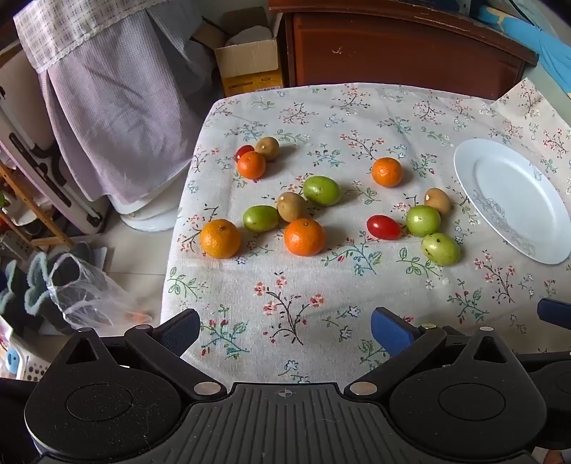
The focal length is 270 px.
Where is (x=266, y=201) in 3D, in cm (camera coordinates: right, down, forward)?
(-2.0, -4.5, 26.0)

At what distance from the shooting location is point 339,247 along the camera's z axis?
0.735ft

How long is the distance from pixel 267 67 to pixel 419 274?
0.471 meters

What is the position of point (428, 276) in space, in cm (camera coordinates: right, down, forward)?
(12.2, 2.5, 20.5)

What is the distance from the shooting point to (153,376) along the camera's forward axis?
61 mm

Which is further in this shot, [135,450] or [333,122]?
[333,122]

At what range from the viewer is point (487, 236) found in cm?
22.0

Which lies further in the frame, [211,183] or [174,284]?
[211,183]

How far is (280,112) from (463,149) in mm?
258

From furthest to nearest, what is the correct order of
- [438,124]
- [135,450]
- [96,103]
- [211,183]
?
[96,103] > [438,124] > [211,183] > [135,450]

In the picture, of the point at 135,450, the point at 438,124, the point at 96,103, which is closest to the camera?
the point at 135,450

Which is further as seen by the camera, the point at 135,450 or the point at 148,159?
the point at 148,159

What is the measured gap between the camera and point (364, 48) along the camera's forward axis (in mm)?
310

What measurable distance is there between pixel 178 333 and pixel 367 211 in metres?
0.201

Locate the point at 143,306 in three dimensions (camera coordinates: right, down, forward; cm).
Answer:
(-33.8, 14.0, 55.7)

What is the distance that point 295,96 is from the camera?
14.22 inches

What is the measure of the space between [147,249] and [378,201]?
0.603 meters

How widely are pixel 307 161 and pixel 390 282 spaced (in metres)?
0.162

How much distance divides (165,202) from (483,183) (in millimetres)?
638

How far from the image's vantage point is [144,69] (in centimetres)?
34.6

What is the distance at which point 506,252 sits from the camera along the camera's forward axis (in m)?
0.208

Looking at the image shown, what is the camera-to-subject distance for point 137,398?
0.167 feet

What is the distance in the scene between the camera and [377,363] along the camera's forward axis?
0.563ft
